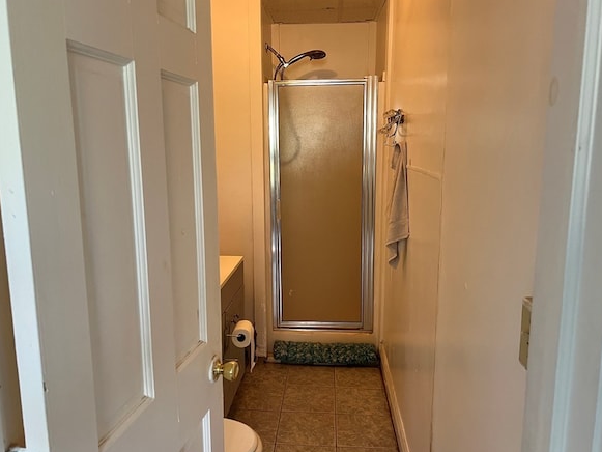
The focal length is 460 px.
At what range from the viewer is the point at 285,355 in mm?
3214

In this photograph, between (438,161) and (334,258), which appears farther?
(334,258)

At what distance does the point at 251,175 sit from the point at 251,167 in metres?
0.06

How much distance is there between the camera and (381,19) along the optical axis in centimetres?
313

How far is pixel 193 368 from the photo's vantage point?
3.30ft

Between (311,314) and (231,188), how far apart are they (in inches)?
42.4

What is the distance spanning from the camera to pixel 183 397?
0.96 meters

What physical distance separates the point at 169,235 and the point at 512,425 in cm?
74

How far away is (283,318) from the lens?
11.1 feet

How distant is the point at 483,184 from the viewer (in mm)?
1076

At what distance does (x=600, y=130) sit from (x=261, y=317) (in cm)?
296

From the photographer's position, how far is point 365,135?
124 inches

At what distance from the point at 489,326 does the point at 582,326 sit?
1.77 feet

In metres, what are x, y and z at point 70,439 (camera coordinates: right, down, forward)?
(-0.29, 0.27, 0.58)

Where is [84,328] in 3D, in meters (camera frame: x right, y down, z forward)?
(-0.28, 0.13, 0.61)

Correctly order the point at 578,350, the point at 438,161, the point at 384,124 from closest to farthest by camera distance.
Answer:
1. the point at 578,350
2. the point at 438,161
3. the point at 384,124

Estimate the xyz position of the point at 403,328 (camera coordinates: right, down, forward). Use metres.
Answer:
(0.50, 0.50, 2.29)

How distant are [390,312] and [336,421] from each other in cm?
71

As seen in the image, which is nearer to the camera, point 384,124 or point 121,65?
point 121,65

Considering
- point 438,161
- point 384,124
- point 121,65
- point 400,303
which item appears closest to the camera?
point 121,65

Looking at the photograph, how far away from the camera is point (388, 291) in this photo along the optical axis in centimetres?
294

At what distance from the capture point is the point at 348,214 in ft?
10.7

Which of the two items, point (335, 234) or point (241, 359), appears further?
point (335, 234)
